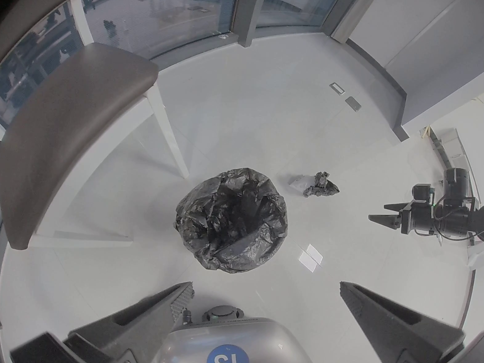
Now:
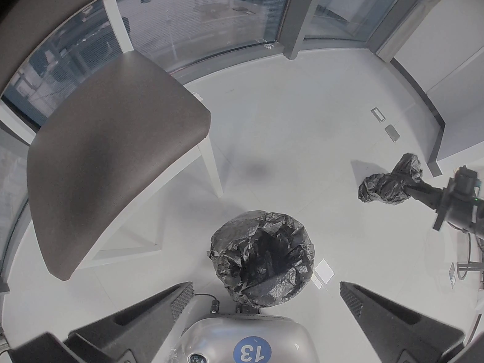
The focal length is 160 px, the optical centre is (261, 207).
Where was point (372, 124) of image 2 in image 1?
[332, 97]
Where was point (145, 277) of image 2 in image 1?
[120, 274]
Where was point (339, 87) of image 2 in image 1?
[295, 67]
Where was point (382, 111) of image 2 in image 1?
[341, 85]
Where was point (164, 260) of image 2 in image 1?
[136, 252]
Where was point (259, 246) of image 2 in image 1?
[230, 215]
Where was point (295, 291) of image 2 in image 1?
[273, 250]
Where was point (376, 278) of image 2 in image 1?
[361, 241]
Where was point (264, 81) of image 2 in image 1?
[221, 68]
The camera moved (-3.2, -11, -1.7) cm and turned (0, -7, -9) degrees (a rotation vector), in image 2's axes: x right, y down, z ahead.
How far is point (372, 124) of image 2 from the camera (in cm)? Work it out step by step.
Same point in image 1: (332, 97)
Lens distortion: too large to triangulate
Depth by eye ≈ 85.5 cm
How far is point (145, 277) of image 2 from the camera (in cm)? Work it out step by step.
Same point in image 1: (120, 274)
Lens distortion: too large to triangulate
Depth by eye ≈ 52.0 cm
